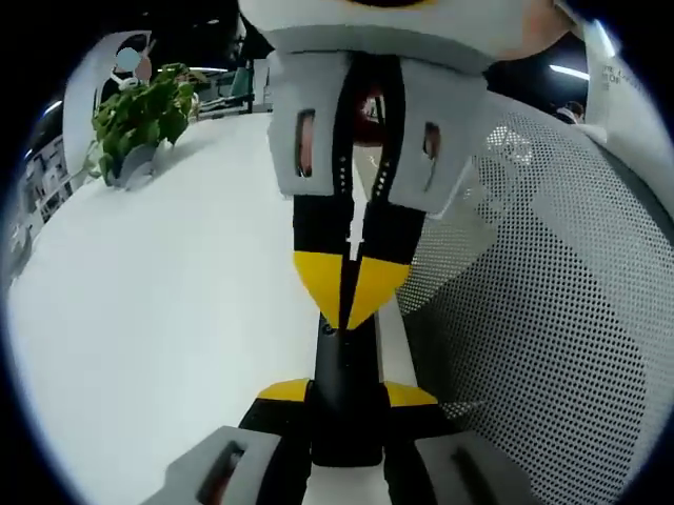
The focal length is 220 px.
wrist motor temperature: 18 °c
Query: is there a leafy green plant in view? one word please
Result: yes
Query: Need to know how much deeper the spot at (201,296) is than the spot seen at (345,368). Answer in a sentence.
Result: In this image, the spot at (201,296) is behind the spot seen at (345,368) by roughly 4.4cm.
Query: I'd like the distance from the camera to the spot at (242,280). Answer in a sentence.
Result: The spot at (242,280) appears at a camera distance of 16.7cm.
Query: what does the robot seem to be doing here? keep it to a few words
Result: handling a black object with two grippers
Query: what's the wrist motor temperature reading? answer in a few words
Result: 18 °c
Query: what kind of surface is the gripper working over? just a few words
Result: a smooth white tabletop
